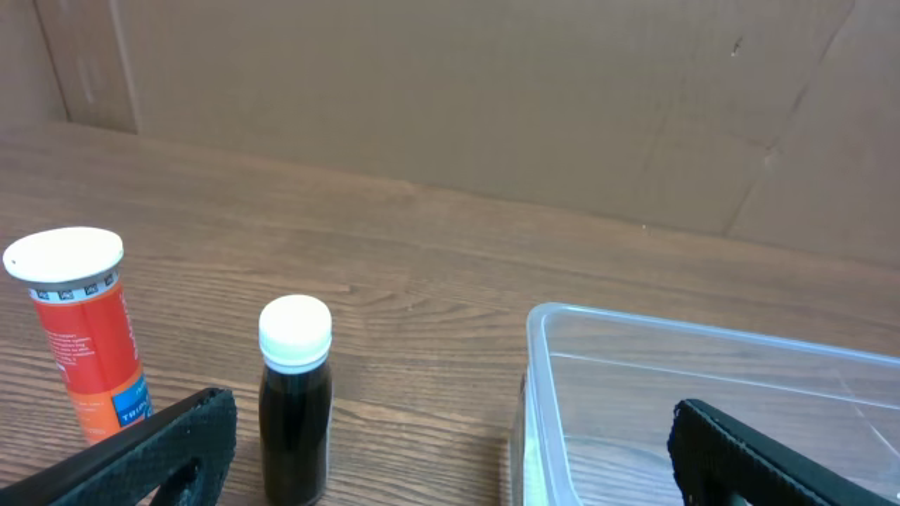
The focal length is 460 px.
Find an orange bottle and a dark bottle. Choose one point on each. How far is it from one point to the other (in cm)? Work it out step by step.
Orange bottle: pixel (85, 331), depth ≈ 16.9 cm
Dark bottle: pixel (293, 398), depth ≈ 18.9 cm
Gap in the image plane ≈ 7.8 cm
Depth gap = 18.9 - 16.9 = 2.0 cm
Straight-line distance = sqrt(gap in the image plane^2 + depth gap^2) = sqrt(7.8^2 + 2.0^2) = 8.1 cm
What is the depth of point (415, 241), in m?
0.49
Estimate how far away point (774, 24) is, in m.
0.49
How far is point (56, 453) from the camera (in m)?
0.24
